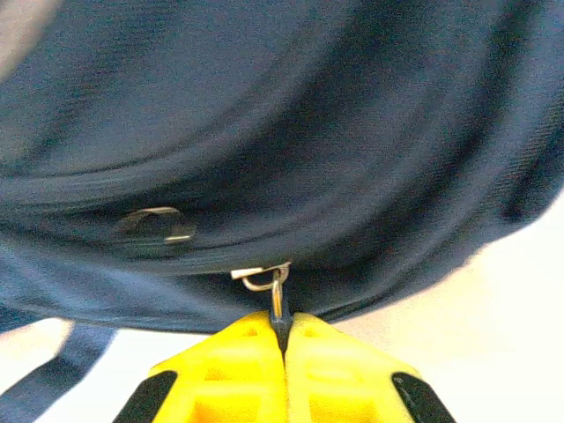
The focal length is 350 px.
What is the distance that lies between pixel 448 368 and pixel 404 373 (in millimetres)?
124

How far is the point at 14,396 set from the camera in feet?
0.622

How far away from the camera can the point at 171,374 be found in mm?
63

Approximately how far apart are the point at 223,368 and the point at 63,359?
171mm

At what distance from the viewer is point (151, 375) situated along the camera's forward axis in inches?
2.46

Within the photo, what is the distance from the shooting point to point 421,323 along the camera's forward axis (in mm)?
169

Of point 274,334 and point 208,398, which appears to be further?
point 274,334

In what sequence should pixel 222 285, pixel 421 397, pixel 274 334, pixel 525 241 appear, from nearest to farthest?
1. pixel 421 397
2. pixel 274 334
3. pixel 222 285
4. pixel 525 241

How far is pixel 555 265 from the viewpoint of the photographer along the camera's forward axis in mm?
164

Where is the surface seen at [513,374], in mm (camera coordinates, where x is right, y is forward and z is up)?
(108, 158, -75)

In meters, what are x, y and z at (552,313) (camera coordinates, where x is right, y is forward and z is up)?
(0.127, 0.160, -0.048)

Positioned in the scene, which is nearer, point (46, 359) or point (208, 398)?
point (208, 398)

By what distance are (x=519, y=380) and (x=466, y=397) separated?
0.082 ft

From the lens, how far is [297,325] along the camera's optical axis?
0.275 ft

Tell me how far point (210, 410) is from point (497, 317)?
6.16 inches

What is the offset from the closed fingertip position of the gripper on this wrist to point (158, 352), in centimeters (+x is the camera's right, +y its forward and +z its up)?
(-6.7, 9.1, -4.2)

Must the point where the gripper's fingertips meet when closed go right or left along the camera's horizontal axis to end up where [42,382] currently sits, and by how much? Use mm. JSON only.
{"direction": "left", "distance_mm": 134}

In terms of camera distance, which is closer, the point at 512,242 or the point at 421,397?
the point at 421,397

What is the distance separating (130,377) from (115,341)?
2.1 centimetres

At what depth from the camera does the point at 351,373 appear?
0.071 m

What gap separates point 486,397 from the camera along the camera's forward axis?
6.23 inches

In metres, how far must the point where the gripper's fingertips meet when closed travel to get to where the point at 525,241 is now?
0.141

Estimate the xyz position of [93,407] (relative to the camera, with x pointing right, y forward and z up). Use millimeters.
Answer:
(-101, 186, -106)

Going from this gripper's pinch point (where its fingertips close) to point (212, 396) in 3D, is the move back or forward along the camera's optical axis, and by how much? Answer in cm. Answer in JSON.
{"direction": "back", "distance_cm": 3.5}

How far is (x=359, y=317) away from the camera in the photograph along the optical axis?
0.572ft

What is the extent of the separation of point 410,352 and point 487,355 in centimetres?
3.5

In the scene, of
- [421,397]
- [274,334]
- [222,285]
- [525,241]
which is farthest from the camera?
[525,241]
